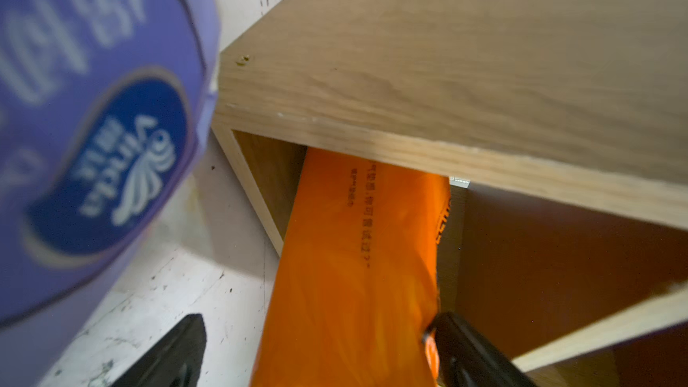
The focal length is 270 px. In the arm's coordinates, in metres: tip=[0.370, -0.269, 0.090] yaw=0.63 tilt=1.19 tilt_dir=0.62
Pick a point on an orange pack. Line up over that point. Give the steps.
Orange pack: at (343, 365)
Going straight down, the gripper lands at: (321, 327)
Offset right in the picture ≈ -0.008 m (measured in the arm's xy plane; from this camera angle, the point appears right of the landing spot)
Offset up in the picture ≈ -0.001 m
Picture right, in the arm's axes = (cos(yaw), sin(yaw)) = (cos(0.63), sin(0.63)) = (0.808, 0.589)
Picture up, in the arm's axes = (-sin(yaw), cos(yaw)) = (-0.589, 0.808)
Move = offset right · picture right + offset up · picture up = -0.008 · (0.808, 0.589) + (-0.001) · (-0.589, 0.808) = (-0.006, -0.006) m
Goal = tip + move = (0.370, -0.269) + (-0.006, -0.006) = (0.364, -0.275) m
Length of the move = √((-0.006)² + (-0.006)²) = 0.008 m
Lined up before moving (within 0.02 m)? 0.008 < 0.02, so yes
